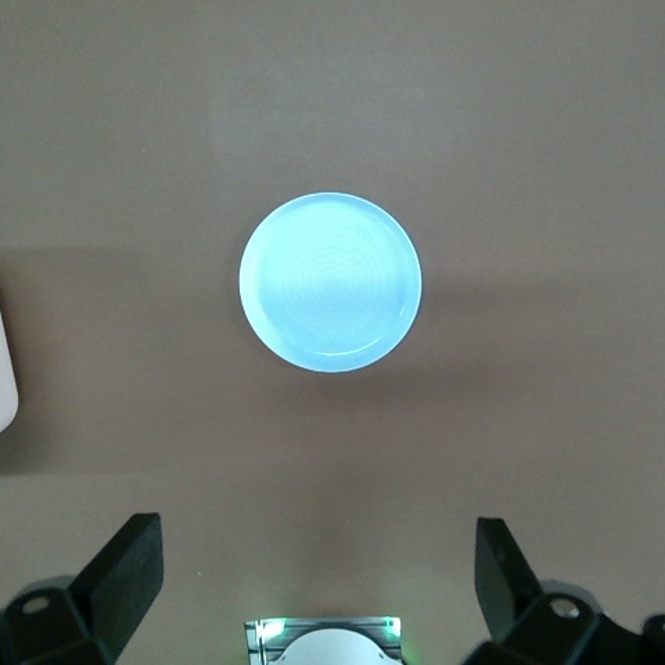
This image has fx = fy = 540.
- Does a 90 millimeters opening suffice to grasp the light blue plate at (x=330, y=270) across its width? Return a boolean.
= false
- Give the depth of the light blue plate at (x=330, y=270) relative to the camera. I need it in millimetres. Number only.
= 555
